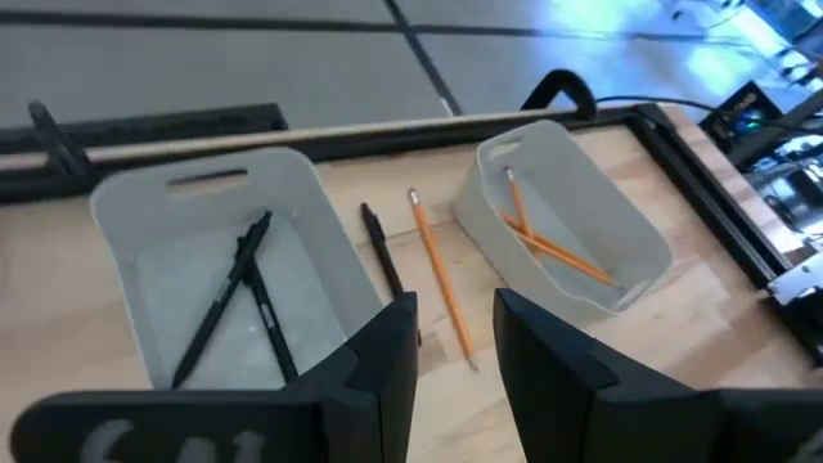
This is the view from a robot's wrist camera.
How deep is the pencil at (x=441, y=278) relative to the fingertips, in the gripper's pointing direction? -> 257mm
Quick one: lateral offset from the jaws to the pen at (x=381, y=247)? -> Left by 43mm
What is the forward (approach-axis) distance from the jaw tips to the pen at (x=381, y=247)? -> 259mm
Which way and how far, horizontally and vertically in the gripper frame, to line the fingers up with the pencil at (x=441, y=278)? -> Right by 13mm; down by 115mm
